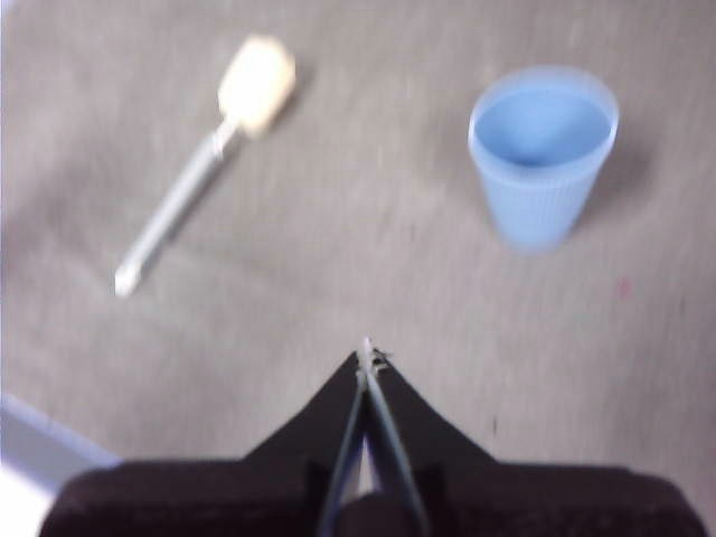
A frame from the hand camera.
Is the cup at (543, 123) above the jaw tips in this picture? yes
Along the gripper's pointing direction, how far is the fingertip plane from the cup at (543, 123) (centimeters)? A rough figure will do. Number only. 24
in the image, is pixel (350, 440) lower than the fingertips yes
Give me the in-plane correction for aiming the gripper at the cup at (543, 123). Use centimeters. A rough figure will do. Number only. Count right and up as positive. (12, 4)
